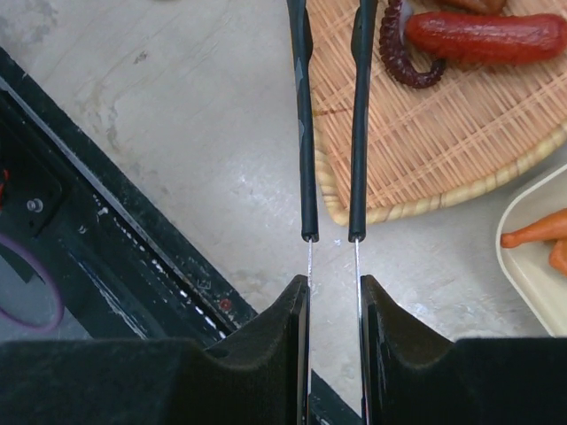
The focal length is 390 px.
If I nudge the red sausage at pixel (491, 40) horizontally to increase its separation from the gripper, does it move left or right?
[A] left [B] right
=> [B] right
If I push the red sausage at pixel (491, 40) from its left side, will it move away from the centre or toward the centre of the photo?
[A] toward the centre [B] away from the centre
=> [B] away from the centre
